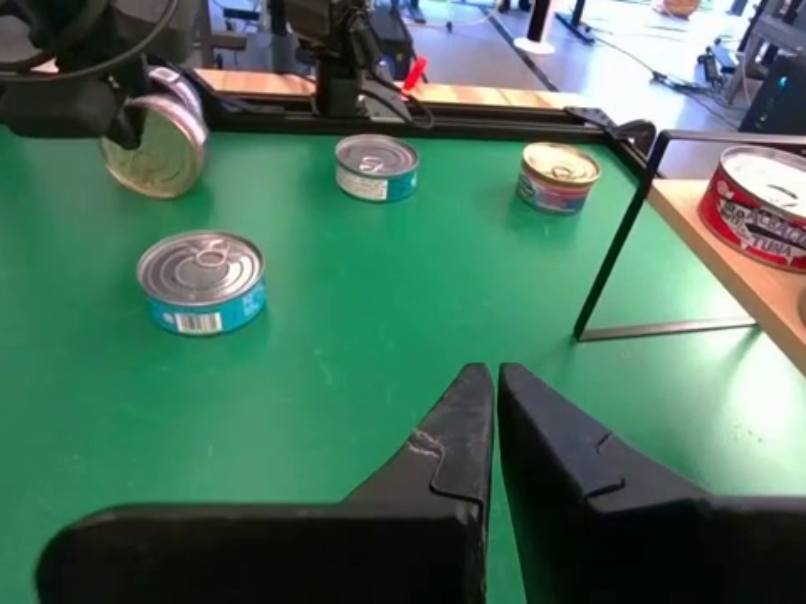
1. I'm about to grab the blue-and-pink labelled can at <561, 170>. How wide is it?
Options: 7.5 centimetres | 5.1 centimetres | 11.0 centimetres
7.5 centimetres
2. 20 centimetres wide hole, the blue-labelled tin at <375, 156> pass or not
Options: No | Yes
Yes
3. So how far away from us is the blue-and-pink labelled can at <561, 170> in this picture?
Options: 57.6 centimetres | 20.5 centimetres | 12.2 centimetres | 34.4 centimetres
57.6 centimetres
